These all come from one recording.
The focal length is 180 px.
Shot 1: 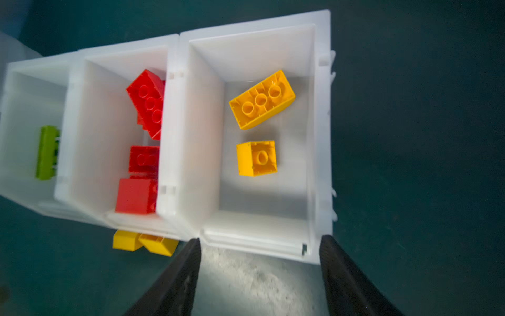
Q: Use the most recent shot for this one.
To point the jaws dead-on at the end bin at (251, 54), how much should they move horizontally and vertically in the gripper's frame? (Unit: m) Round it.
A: Right: 0.00 metres, up: 0.08 metres
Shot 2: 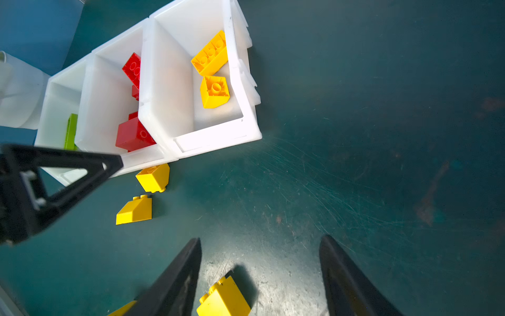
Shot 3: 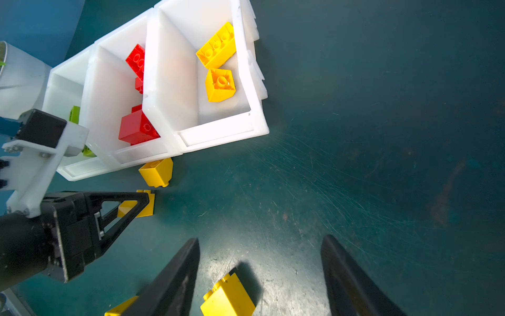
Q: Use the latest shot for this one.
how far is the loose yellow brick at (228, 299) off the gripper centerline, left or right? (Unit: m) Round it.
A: Left: 0.02 metres
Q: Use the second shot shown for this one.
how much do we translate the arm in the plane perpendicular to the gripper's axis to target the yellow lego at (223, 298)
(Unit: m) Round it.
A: Left: 0.03 metres, down: 0.12 metres
